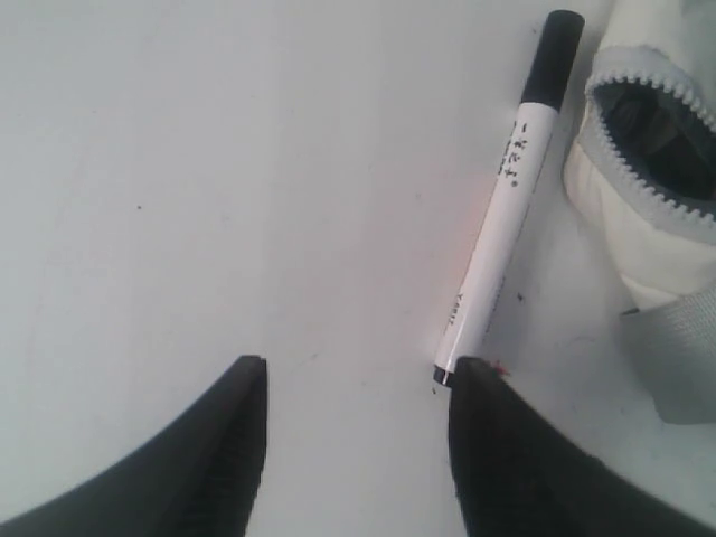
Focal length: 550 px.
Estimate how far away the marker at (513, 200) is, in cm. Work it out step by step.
True size ≈ 1.2 cm
Edges: (492, 193), (528, 205)
Size in the image = √((528 - 492)² + (205 - 193)²) = 38 px
Depth = focal length × true size / size in the image = 550 × 1.2 / 38 = 17.4 cm
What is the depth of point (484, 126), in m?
0.19
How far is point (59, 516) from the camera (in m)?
0.06
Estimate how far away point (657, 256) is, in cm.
16.3
